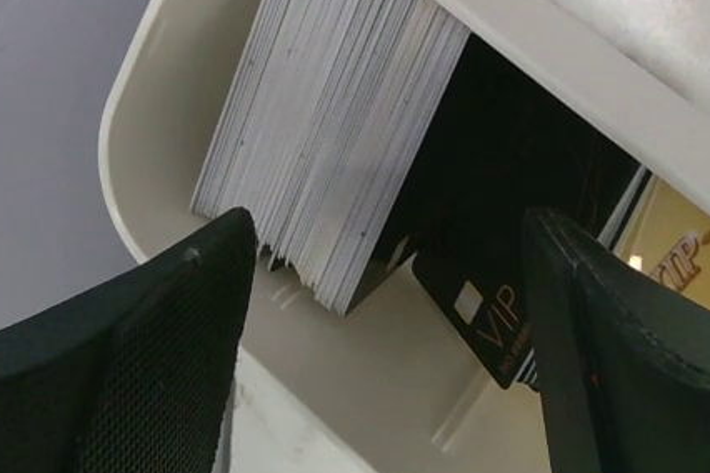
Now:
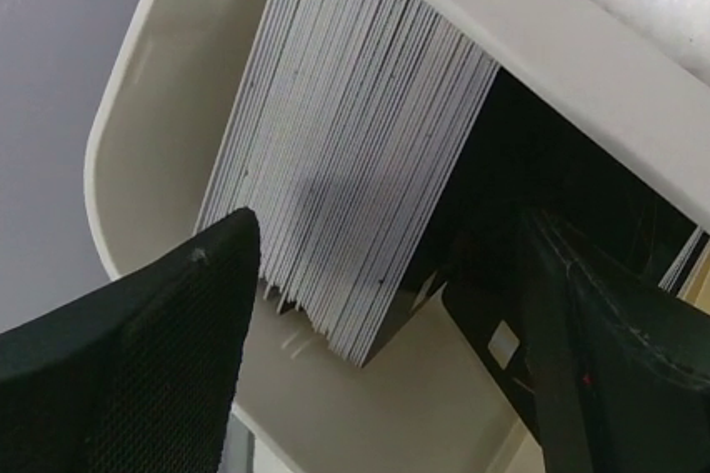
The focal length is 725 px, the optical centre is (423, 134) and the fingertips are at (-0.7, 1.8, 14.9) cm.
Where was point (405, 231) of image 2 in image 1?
[384, 190]
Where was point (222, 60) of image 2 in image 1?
[223, 40]
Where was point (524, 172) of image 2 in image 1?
[486, 139]
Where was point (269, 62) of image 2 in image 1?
[266, 40]
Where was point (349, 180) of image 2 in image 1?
[335, 144]
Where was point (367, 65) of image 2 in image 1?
[353, 42]
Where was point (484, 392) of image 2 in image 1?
[450, 342]
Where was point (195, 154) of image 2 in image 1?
[197, 123]
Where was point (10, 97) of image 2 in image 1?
[20, 80]
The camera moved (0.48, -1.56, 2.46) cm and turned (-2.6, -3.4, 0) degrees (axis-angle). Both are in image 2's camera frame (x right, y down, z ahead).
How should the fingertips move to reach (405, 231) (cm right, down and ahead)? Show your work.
Match in image 1: (384, 190)
Lens distortion: small
Without the rotation = (384, 190) rotated by (2.6, 3.4, 0) degrees = (427, 157)
Parallax in y = 157 − 231 = -74 px
Pixels from centre = 157 − 134 = 23 px
Depth = (focal length × move down − pixels from centre × move ahead) / parallax = (725 × (-1.56) − 23 × 2.46) / (-74) = (-1131 − 56.58) / (-74) = -1187.58 / (-74) = 16.0 cm
Right of the camera = (x − centre x) × depth / focal length = (405 − 423) × 16.0 / 725 = -0.4 cm
Down from the camera = (y − centre y) × depth / focal length = (231 − 134) × 16.0 / 725 = 2.1 cm
Offset = (right, down, depth) − fingertips = (-0.4, 2.1, 16.0) − (-0.7, 1.8, 14.9) = (0.3, 0.3, 1.1) cm
Would closing now pinch that exact spot? maybe
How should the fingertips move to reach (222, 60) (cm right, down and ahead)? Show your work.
Match in image 1: (223, 40)
Lens distortion: small
Without the rotation = (223, 40) rotated by (2.6, 3.4, 0) degrees = (267, 8)
Parallax in y = 8 − 60 = -52 px
Pixels from centre = 8 − 134 = -126 px
Depth = (focal length × move down − pixels from centre × move ahead) / parallax = (725 × (-1.56) − (-126) × 2.46) / (-52) = (-1131 − (-309.96)) / (-52) = -821.04 / (-52) = 15.8 cm
Right of the camera = (x − centre x) × depth / focal length = (222 − 423) × 15.8 / 725 = -4.4 cm
Down from the camera = (y − centre y) × depth / focal length = (60 − 134) × 15.8 / 725 = -1.6 cm
Offset = (right, down, depth) − fingertips = (-4.4, -1.6, 15.8) − (-0.7, 1.8, 14.9) = (-3.7, -3.4, 0.9) cm
Would closing now pinch that exact spot? no
